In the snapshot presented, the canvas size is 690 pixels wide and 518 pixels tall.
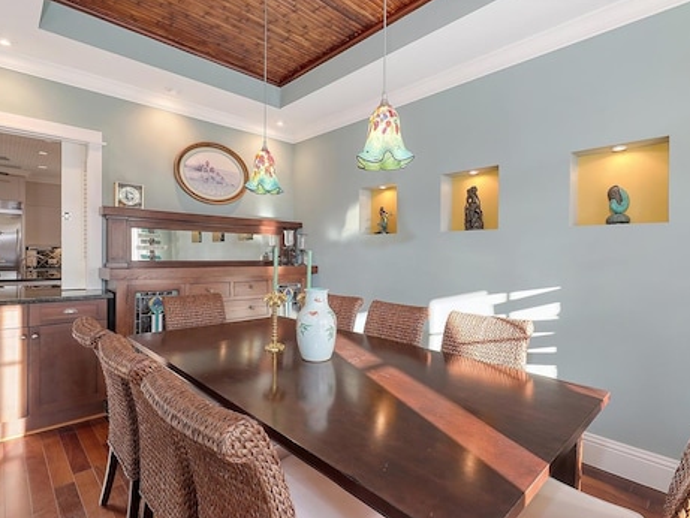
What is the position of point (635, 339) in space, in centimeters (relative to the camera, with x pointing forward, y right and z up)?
(217, 168, -46)

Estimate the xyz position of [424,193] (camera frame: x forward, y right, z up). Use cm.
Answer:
(319, 68, 56)

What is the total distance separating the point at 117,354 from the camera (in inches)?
48.3

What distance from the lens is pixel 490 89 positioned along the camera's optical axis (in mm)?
2768

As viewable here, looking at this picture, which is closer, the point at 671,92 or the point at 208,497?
the point at 208,497

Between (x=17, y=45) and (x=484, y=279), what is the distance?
12.5 ft

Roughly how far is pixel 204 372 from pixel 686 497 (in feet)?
4.82

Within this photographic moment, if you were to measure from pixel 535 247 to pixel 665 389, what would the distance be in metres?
1.05

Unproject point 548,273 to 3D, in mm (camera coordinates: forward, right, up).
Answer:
(2481, 1349, -94)

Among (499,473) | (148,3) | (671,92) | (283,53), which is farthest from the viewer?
(283,53)

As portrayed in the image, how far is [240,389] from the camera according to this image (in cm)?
134

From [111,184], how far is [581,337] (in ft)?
12.7

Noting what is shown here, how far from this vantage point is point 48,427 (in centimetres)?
265

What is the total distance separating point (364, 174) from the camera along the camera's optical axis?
3.71 m

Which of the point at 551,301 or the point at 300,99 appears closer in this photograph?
the point at 551,301

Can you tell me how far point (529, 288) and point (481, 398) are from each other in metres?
1.55

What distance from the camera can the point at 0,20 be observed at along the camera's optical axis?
2384 millimetres

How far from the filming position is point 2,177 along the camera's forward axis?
6.23m

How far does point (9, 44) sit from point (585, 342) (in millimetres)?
4421

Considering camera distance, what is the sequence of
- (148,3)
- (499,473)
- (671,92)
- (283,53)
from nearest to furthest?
(499,473)
(671,92)
(148,3)
(283,53)

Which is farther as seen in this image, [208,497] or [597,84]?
[597,84]

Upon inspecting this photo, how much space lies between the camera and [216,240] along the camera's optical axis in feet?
12.7

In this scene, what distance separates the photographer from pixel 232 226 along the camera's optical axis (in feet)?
12.9
